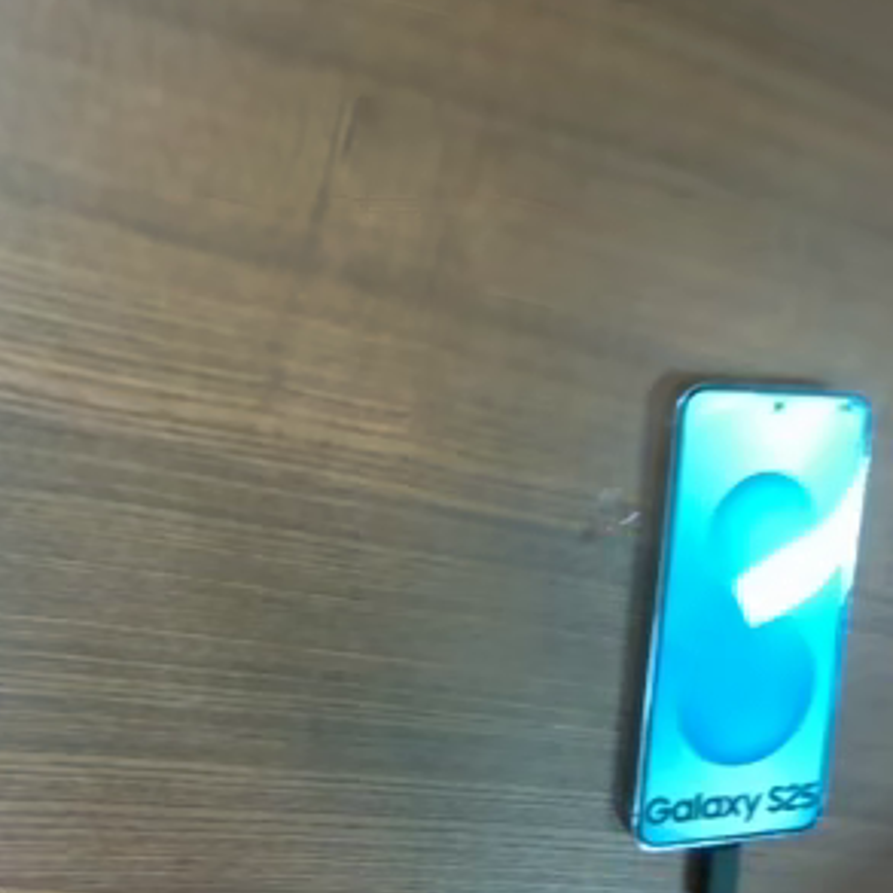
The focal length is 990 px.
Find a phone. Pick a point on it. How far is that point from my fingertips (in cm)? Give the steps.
Where the fingertips would meet: at (448, 705), depth ~ 9.5 cm
Phone: at (772, 443), depth ~ 30.4 cm
Ahead = object depth - fingertip depth = 30.4 - 9.5 = 20.9 cm
Right of the fingertips ~ 9.8 cm
Down from the fingertips ~ -0.7 cm
Distance = sqrt(ahead**2 + right**2 + down**2) = sqrt(20.9**2 + 9.8**2 + (-0.7)**2) = 23.1 cm
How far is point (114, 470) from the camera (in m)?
0.248
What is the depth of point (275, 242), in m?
0.257
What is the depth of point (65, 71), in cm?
23.7
